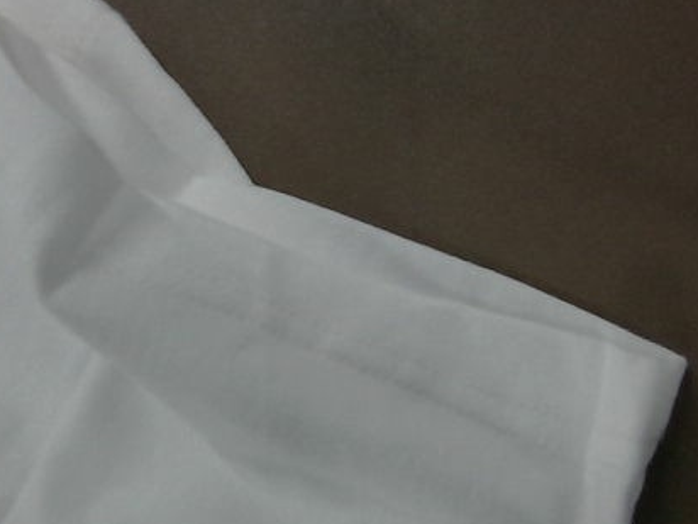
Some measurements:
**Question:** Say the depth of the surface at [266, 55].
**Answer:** 18.6 cm

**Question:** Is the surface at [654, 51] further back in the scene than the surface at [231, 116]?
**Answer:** no

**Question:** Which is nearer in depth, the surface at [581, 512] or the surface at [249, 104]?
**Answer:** the surface at [581, 512]

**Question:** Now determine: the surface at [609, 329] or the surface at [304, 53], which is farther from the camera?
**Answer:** the surface at [304, 53]

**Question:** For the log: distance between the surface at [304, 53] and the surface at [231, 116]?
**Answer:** 2.3 cm

